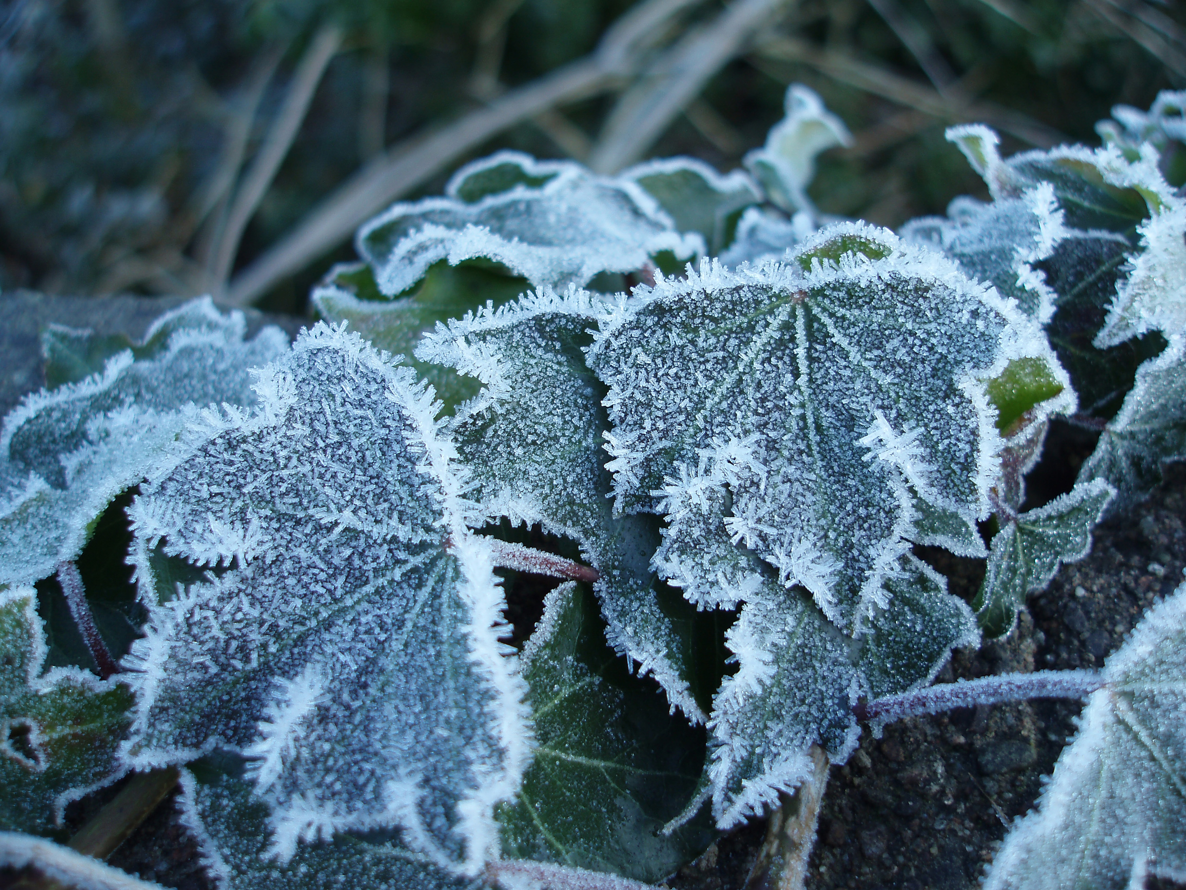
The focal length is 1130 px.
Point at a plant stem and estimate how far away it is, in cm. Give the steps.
Pixel: (981, 694)
Endpoints: (853, 711), (1102, 678)
Size in pixels = sqrt((1102 - 853)^2 + (711 - 678)^2) = 251 px
Actual size ≈ 2.4 cm
Distance from the camera = focal length * actual size / size in pixels = 1130 * 2.4 / 251 = 10.8 cm
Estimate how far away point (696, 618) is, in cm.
11.3
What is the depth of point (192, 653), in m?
0.10
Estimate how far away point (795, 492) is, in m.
0.11
